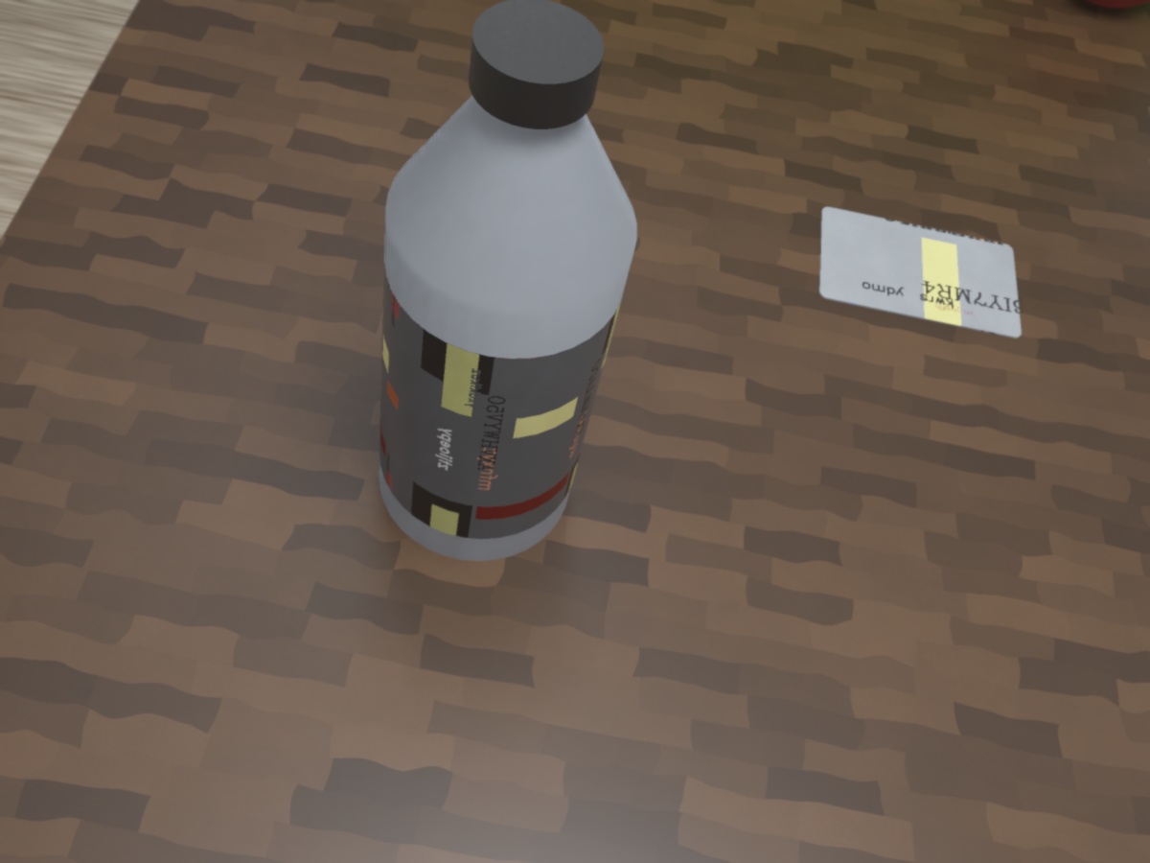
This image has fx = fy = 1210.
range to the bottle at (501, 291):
29.8 centimeters
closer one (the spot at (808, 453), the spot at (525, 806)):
the spot at (525, 806)
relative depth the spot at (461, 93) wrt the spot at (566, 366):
21.0 centimeters
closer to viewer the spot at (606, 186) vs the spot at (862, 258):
the spot at (606, 186)
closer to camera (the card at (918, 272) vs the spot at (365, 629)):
the spot at (365, 629)
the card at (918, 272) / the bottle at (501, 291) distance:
27.3 centimeters
